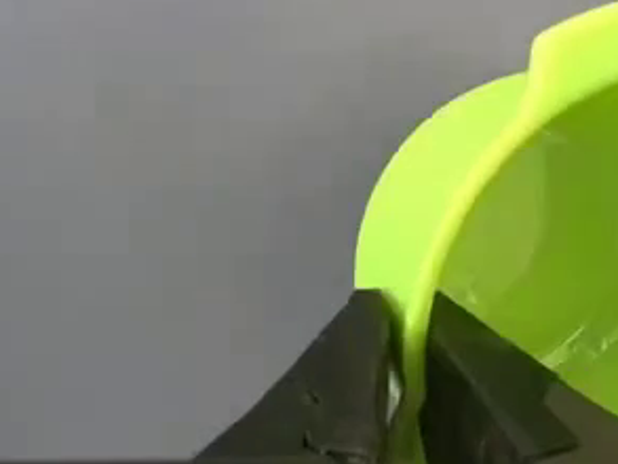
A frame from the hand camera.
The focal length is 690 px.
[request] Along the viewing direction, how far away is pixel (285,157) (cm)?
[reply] approximately 17.2 centimeters
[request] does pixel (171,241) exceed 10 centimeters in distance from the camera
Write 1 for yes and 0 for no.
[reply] 1
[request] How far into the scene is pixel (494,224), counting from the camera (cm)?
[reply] approximately 14.1 centimeters
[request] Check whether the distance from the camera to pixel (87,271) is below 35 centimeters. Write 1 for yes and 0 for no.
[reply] 1
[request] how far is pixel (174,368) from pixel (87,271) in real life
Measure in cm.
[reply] approximately 3.3 centimeters
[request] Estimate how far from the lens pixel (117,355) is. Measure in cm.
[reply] approximately 17.7 centimeters
